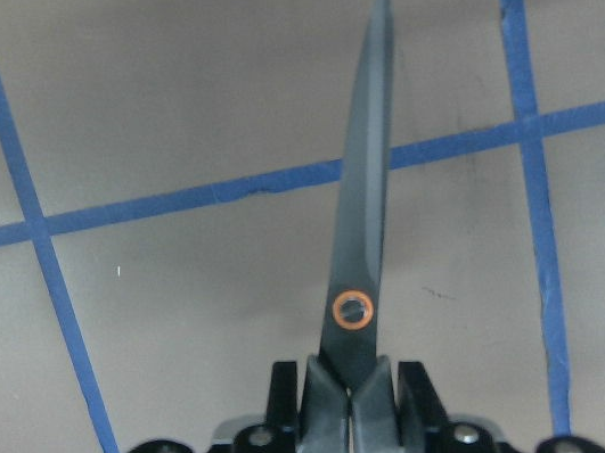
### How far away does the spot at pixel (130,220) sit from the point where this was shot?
Approximately 267 mm.

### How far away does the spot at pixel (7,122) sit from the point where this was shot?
Approximately 266 mm.

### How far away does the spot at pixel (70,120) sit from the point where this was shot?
Approximately 261 mm.

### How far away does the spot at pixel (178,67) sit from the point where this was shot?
Approximately 253 mm.

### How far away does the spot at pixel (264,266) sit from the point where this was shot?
Approximately 266 mm.

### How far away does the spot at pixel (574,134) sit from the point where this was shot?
Approximately 243 mm.

